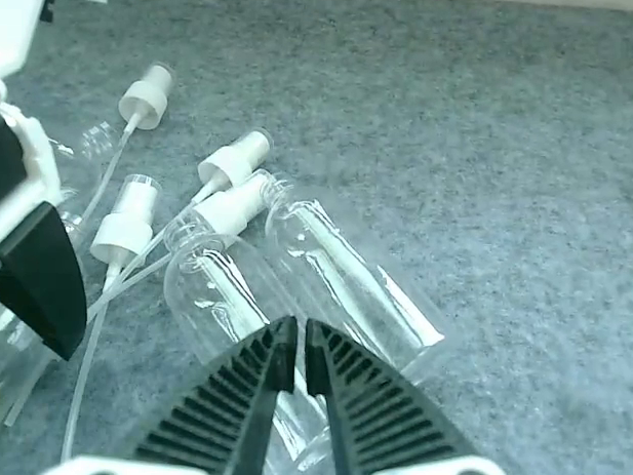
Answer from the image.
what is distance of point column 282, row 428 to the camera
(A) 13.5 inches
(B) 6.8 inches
B

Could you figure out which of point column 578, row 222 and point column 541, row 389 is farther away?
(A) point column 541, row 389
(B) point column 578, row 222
B

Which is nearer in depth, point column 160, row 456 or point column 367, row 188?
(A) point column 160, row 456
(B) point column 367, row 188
A

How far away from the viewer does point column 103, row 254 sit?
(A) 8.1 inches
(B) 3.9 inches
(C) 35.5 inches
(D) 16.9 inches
A

